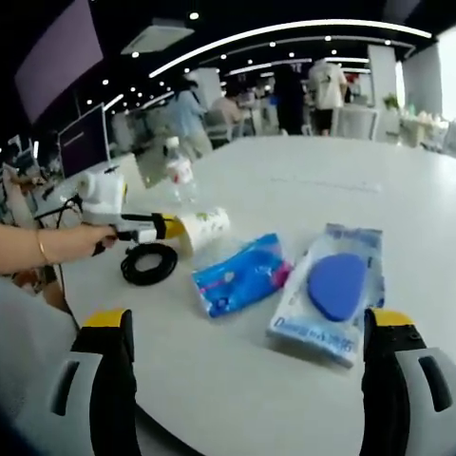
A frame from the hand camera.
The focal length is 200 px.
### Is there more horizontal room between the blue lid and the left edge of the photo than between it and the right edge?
yes

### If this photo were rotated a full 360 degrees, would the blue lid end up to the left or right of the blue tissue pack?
right

